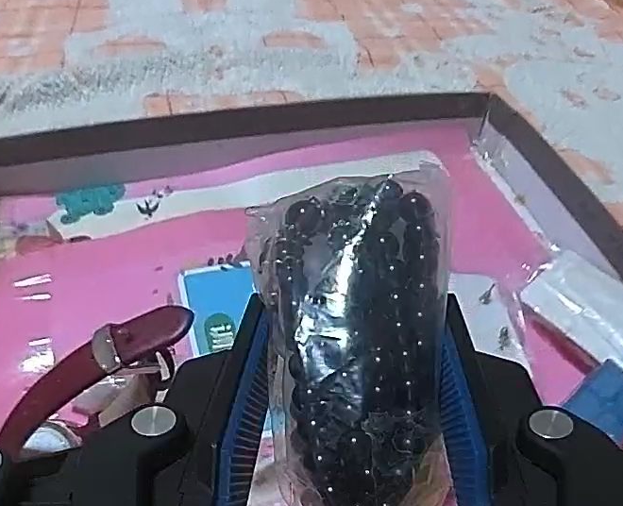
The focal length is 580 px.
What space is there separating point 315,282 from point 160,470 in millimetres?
44

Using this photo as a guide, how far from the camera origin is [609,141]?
0.38 m

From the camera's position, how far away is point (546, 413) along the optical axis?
0.264 feet

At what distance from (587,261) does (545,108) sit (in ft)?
0.60

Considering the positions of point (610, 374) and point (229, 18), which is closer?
point (610, 374)

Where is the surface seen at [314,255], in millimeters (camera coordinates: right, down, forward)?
(1, 0, 107)

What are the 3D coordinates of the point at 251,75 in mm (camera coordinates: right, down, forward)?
(-42, -122, 388)

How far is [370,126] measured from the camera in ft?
1.08

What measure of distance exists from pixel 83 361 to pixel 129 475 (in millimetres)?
99

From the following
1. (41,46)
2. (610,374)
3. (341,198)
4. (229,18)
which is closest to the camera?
(341,198)

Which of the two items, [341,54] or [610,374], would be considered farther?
[341,54]

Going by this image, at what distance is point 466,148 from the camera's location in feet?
1.15

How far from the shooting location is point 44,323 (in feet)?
0.77

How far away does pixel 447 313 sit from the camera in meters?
0.11

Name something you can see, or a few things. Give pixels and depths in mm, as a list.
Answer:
- maroon strap (105, 366): 157 mm
- shallow box (199, 132): 299 mm

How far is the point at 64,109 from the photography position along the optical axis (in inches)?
13.20

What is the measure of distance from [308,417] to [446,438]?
0.02 metres

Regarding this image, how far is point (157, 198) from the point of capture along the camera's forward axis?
0.29 meters
